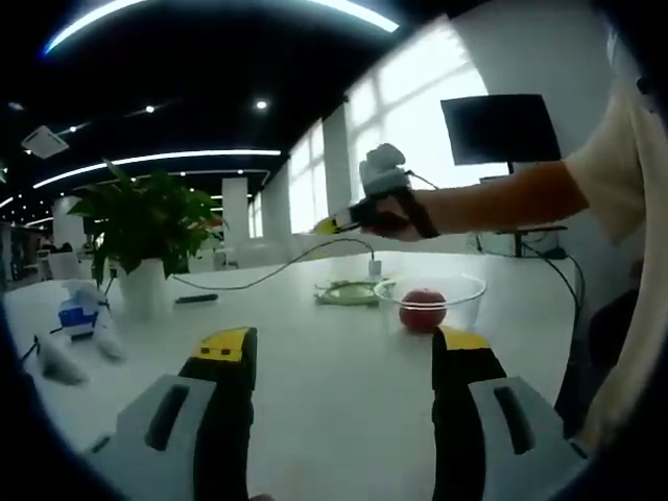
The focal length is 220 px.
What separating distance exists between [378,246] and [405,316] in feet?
6.354

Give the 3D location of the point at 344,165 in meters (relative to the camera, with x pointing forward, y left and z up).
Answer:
(2.614, -0.044, 0.902)

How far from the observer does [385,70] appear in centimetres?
183.1

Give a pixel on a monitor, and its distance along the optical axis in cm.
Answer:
(499,127), 76.7 cm

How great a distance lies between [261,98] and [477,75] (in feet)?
8.858

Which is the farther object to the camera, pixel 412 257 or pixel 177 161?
pixel 177 161

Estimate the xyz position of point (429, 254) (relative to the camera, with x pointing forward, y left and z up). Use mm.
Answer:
(1074, -454, -79)

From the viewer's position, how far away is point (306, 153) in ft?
11.981

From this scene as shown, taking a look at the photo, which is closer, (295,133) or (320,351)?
(320,351)

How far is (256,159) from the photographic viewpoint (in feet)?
14.944

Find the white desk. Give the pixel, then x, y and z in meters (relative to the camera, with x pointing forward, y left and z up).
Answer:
(334, 344), at (0.276, 0.009, -0.144)

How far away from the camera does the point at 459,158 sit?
88.9 centimetres

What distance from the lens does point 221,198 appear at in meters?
4.795

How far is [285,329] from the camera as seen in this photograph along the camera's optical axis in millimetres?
333

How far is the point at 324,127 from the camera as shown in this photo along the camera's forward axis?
299.7 cm

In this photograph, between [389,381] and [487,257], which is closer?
[389,381]

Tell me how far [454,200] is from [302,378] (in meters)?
0.267

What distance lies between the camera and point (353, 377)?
0.649 ft

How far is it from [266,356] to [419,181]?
1760mm
